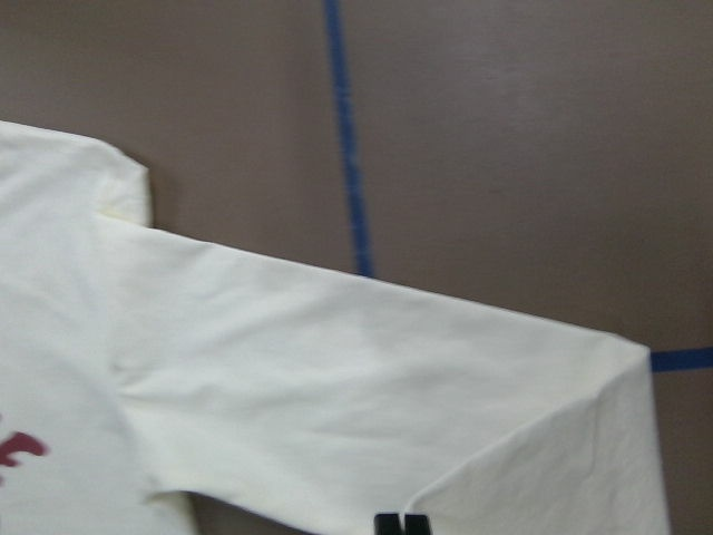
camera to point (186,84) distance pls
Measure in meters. The depth is 0.346 m.
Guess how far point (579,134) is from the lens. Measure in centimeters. The depth is 28.1 cm.
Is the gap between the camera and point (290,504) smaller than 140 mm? no
